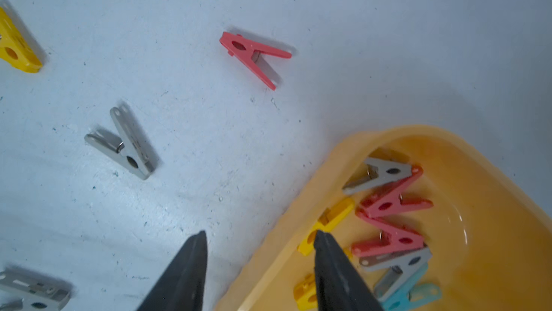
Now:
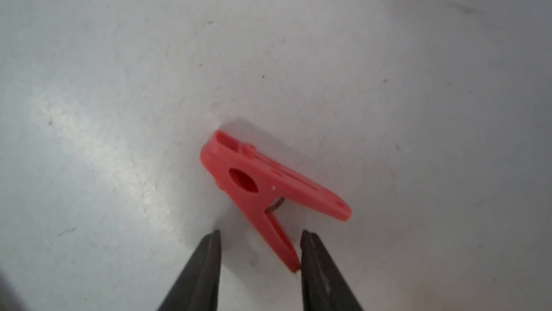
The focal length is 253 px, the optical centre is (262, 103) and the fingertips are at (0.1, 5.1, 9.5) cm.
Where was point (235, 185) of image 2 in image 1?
[235, 48]
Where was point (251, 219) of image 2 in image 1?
[245, 63]
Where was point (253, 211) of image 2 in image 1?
[245, 59]
